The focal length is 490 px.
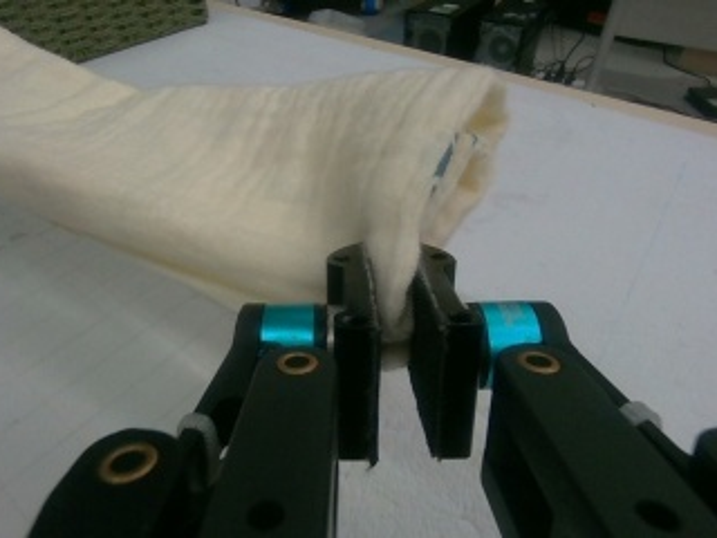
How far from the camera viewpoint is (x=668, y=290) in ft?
0.741

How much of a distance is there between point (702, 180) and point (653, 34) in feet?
5.328

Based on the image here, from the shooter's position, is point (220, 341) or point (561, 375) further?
point (220, 341)

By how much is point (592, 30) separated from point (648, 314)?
9.438ft

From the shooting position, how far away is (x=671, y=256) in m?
0.243

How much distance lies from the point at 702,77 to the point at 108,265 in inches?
101.76

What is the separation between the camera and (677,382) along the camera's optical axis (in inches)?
7.46

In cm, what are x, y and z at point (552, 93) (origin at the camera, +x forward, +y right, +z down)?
(38.7, 15.1, -13.8)

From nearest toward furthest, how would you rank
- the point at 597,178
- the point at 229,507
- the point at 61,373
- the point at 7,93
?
the point at 229,507, the point at 61,373, the point at 7,93, the point at 597,178

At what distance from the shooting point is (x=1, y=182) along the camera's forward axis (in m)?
0.184

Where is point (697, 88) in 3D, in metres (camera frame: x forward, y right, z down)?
(1.938, 1.313, -0.700)

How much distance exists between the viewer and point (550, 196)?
0.280m

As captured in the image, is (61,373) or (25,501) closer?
(25,501)

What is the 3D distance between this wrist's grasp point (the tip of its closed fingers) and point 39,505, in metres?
0.128

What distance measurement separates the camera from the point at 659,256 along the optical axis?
243 mm

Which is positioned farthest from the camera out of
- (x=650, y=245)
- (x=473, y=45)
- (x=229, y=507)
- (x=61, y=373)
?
(x=473, y=45)

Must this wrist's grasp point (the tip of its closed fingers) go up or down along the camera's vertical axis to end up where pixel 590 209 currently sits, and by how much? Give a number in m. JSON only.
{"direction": "up", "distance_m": 0.039}

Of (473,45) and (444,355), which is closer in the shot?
(444,355)

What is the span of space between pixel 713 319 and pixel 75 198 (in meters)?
0.263

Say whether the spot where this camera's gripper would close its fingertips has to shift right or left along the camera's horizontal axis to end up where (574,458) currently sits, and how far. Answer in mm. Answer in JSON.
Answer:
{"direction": "right", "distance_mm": 19}

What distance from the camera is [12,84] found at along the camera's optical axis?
0.681 ft

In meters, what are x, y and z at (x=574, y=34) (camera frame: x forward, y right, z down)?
(2.504, 1.092, -1.187)

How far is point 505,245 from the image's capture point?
24.7cm

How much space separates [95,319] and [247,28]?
40.3 centimetres

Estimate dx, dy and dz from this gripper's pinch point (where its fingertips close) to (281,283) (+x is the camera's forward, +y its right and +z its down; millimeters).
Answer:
(30, -26, -2)

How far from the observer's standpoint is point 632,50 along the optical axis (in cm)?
237.9

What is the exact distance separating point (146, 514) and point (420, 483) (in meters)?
0.125
